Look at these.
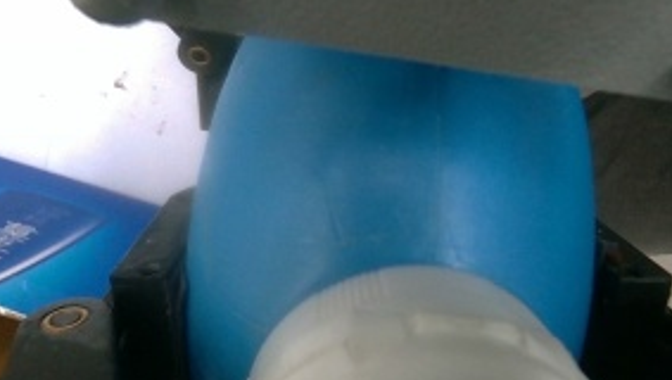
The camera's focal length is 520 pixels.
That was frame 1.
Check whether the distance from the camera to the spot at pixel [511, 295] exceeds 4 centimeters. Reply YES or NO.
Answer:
YES
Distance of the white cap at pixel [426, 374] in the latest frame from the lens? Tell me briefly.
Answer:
About 5.0 centimeters.
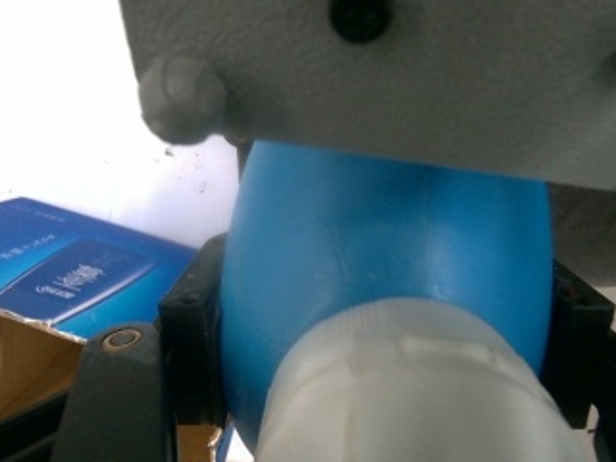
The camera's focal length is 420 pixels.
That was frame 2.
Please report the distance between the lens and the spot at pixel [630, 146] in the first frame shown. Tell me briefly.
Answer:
Roughly 48.2 centimeters from the viewpoint.
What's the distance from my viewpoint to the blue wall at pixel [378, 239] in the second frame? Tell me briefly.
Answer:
Close to 6.8 centimeters.
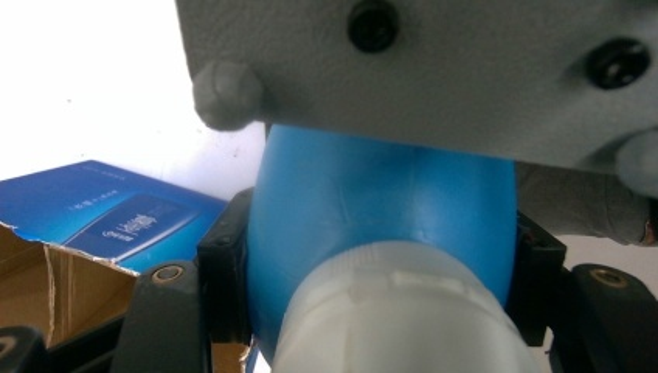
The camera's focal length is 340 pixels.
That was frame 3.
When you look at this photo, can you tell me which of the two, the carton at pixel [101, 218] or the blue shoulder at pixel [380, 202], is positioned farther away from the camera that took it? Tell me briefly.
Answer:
The carton is the more distant one.
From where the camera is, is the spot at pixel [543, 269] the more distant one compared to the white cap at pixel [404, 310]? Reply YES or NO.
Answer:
YES
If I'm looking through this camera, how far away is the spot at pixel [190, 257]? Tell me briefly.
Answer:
The depth is 26.4 centimeters.
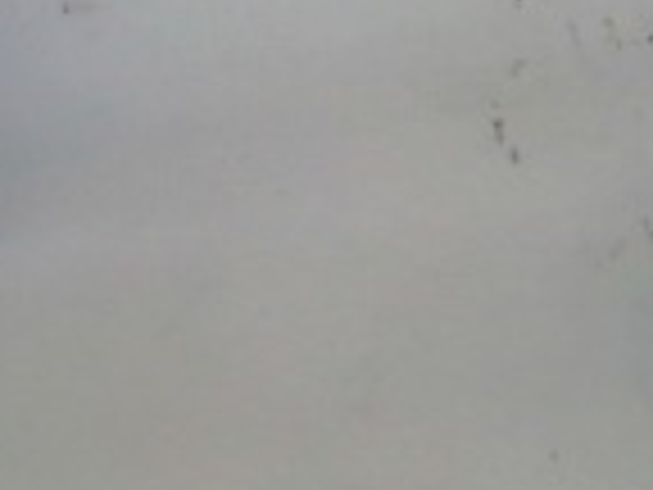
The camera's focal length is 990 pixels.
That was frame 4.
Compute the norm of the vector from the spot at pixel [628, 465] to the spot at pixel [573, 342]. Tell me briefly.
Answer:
It comes to 4.5 centimeters.
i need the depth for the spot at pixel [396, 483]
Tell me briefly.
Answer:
32.0 centimeters from the camera.
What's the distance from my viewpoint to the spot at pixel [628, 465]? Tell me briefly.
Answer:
Looks like 32.6 centimeters.
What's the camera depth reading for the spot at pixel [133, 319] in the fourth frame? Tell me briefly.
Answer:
Approximately 31.5 centimeters.
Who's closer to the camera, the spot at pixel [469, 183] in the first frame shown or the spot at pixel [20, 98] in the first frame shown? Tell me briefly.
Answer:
The nearer one is the spot at pixel [469, 183] in the first frame shown.
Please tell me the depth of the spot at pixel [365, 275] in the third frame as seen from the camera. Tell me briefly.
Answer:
5.6 centimeters, roughly.
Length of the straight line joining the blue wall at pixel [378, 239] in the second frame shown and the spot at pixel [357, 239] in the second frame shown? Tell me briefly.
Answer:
Roughly 0.3 centimeters in a straight line.
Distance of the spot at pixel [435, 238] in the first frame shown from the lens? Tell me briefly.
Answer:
Somewhere near 6.7 centimeters.
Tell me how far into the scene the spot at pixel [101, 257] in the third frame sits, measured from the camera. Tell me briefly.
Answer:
About 23.3 centimeters.
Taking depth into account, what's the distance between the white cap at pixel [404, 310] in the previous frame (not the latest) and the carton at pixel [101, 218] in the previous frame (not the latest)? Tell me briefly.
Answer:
Roughly 30.1 centimeters in a straight line.
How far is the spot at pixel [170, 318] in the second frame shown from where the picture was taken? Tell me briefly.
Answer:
7.7 centimeters or so.
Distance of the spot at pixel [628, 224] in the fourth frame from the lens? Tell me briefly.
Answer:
Estimated at 32.8 centimeters.
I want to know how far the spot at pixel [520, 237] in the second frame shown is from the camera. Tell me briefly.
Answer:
I'd estimate 7.3 centimeters.
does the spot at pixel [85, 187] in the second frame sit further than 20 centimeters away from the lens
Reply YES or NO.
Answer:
YES
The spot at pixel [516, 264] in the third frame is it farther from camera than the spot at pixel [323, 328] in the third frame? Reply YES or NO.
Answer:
YES
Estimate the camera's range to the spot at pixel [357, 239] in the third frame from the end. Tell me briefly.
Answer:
Somewhere near 6.8 centimeters.
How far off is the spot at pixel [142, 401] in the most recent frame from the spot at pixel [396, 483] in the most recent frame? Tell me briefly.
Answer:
Approximately 8.7 centimeters.
